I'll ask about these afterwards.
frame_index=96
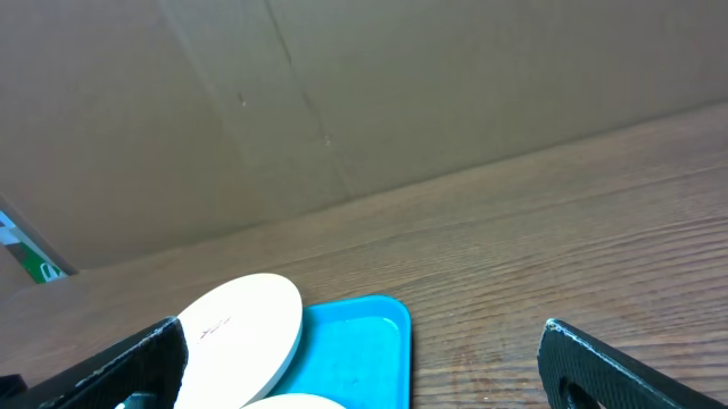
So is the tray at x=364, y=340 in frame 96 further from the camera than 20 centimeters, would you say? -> Yes.
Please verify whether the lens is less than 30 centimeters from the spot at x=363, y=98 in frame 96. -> No.
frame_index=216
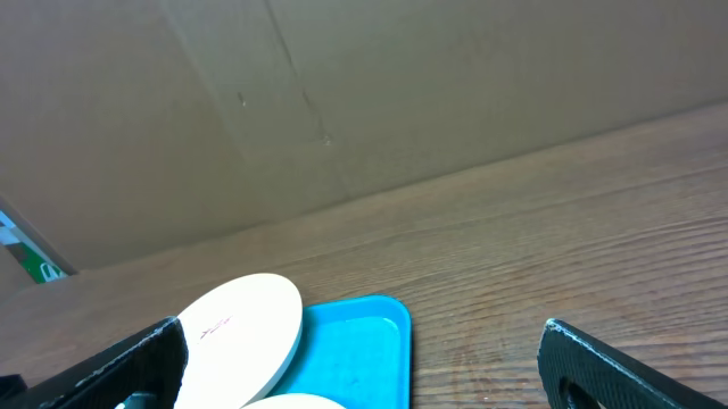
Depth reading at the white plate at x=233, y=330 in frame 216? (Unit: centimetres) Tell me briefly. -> 41.2 centimeters or so.
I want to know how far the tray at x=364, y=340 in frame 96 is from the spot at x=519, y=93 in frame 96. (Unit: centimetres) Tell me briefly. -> Straight line: 41.1 centimeters.
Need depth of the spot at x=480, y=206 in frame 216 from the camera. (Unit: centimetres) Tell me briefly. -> Roughly 49.2 centimeters from the viewpoint.
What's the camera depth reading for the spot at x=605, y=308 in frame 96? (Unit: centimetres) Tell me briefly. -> 29.1 centimeters.
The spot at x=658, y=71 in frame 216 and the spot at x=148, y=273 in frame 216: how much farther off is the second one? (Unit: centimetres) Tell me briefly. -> Estimated 20.4 centimeters.
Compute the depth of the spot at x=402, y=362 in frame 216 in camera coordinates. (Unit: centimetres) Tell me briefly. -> Roughly 30.6 centimeters from the viewpoint.
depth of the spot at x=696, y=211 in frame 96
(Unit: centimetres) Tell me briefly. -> It's roughly 34.7 centimeters from the lens.
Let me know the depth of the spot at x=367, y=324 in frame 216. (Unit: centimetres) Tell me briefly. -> I'd estimate 36.5 centimeters.
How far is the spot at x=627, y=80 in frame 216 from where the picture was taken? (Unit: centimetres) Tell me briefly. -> The depth is 50.4 centimeters.
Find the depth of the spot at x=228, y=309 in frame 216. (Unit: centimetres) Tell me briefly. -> 43.4 centimeters, roughly.
